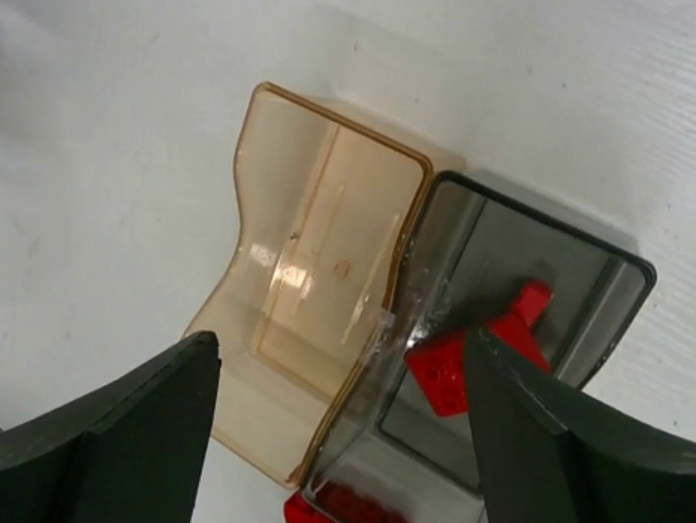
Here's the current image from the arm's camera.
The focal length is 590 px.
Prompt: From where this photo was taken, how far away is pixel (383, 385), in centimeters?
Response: 30.6 centimeters

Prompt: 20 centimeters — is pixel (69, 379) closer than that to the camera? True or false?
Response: false

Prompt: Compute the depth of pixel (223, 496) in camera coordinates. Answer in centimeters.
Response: 37.1 centimeters

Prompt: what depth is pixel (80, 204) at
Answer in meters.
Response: 0.374 meters

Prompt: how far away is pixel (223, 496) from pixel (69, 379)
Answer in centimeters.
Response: 13.9 centimeters

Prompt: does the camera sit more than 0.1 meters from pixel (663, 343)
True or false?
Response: true

